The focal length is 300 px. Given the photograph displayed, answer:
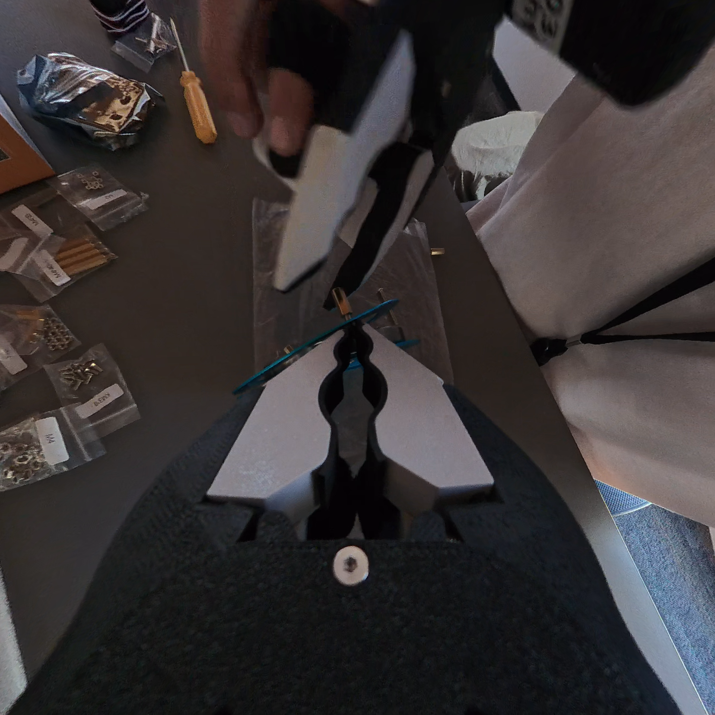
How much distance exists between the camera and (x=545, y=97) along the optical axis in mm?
1321

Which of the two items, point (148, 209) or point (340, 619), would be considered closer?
point (340, 619)

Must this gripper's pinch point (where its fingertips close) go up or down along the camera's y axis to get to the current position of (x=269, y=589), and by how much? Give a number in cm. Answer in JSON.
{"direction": "down", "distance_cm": 5.1}

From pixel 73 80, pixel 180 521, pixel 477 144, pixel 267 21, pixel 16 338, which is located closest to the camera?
pixel 180 521

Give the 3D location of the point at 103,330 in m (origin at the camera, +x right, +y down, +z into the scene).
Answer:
(-0.192, -0.021, 0.227)

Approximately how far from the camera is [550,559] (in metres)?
0.05

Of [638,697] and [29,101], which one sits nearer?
[638,697]

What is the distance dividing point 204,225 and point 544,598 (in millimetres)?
312

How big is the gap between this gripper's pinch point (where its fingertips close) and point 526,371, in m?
0.23

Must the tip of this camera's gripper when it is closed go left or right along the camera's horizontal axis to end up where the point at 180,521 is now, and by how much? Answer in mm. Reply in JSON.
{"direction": "left", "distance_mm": 35}

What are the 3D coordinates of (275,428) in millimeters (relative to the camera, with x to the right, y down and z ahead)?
(-22, 19, 80)

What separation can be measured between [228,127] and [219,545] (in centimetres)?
36.5

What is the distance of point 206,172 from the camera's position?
27.5 cm

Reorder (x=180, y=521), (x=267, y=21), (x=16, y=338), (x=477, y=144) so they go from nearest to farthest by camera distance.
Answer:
1. (x=180, y=521)
2. (x=267, y=21)
3. (x=16, y=338)
4. (x=477, y=144)

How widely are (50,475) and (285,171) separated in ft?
0.78

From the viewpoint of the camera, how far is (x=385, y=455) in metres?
0.07

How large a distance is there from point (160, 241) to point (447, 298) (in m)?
0.26

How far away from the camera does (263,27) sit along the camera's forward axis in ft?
0.40

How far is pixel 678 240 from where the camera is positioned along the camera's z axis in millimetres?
195

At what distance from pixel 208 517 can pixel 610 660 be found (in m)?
0.07

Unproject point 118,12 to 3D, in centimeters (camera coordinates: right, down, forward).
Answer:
(-21.8, -31.5, 27.4)

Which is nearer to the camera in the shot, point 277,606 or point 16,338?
point 277,606

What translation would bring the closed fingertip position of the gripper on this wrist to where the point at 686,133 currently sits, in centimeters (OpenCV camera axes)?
(19.4, -11.8, 2.5)

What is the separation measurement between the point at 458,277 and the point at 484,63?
0.581 ft

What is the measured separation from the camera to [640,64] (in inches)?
4.21

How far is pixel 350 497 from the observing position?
23.8cm

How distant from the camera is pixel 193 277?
25.1 centimetres
